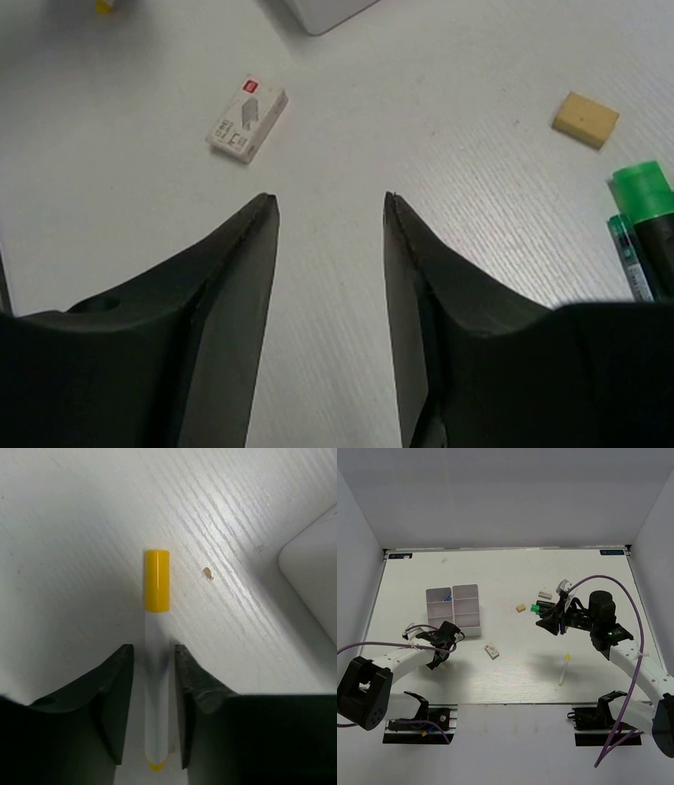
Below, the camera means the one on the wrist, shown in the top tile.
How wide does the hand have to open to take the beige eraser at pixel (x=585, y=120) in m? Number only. 0.034
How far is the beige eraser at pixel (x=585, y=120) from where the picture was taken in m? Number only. 0.328
